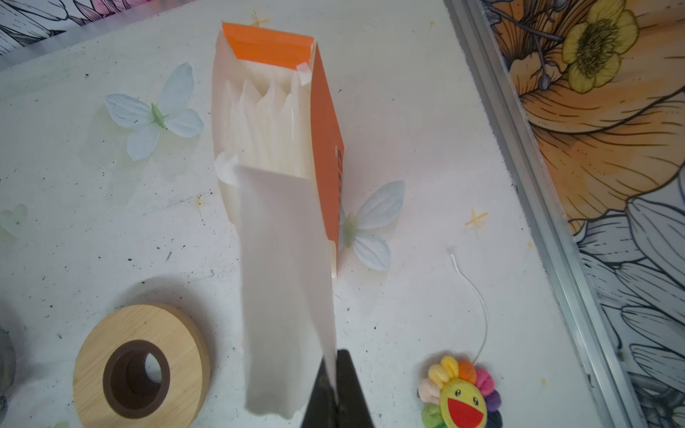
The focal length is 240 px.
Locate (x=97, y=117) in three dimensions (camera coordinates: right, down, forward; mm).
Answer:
(-267, -115, 269)

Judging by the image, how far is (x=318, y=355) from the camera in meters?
0.087

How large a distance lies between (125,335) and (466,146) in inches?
14.43

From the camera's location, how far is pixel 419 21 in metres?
0.261

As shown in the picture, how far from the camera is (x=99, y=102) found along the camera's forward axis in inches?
10.66

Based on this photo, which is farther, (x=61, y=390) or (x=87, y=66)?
(x=87, y=66)

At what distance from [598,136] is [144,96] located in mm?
465

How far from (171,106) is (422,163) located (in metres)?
0.279

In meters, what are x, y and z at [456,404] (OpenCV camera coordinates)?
(0.102, 0.141, 0.202)

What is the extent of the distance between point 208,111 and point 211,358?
0.241m

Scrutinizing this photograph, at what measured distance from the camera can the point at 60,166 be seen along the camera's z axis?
0.265 m

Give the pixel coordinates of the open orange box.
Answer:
(326,149)

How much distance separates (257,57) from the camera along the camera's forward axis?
12.9cm

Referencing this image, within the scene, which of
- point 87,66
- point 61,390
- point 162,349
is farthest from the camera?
point 87,66

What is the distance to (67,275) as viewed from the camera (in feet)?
0.829

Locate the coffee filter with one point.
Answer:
(285, 297)

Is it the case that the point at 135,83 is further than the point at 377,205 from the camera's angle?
Yes

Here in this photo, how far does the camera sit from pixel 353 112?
10.01 inches

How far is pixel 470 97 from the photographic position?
0.820ft
